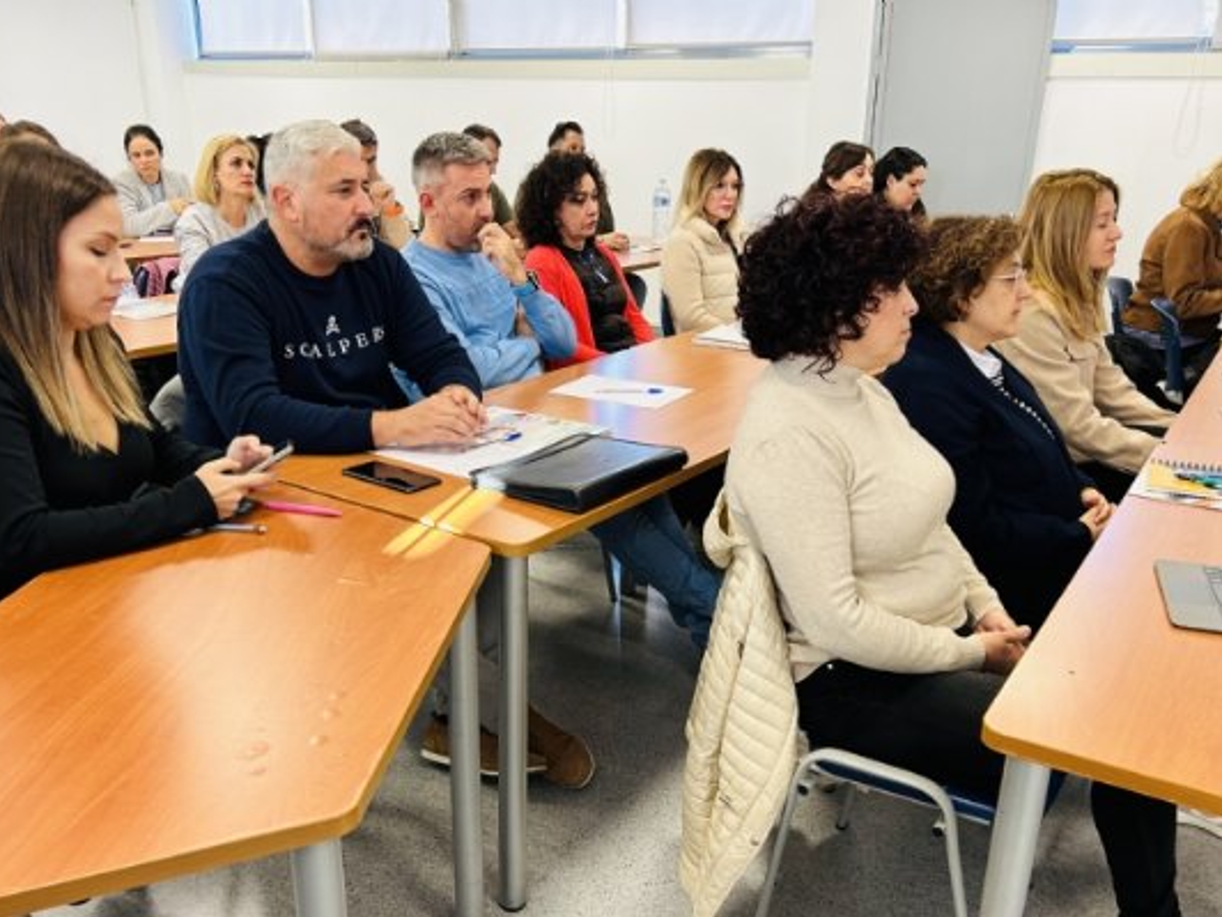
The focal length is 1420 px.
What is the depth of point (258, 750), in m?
1.576
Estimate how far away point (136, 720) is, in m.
1.622
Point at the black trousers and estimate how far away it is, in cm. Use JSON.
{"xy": [975, 768], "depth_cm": 197.4}
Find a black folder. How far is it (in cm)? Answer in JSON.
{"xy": [582, 472], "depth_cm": 231.5}
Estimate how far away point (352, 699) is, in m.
1.677
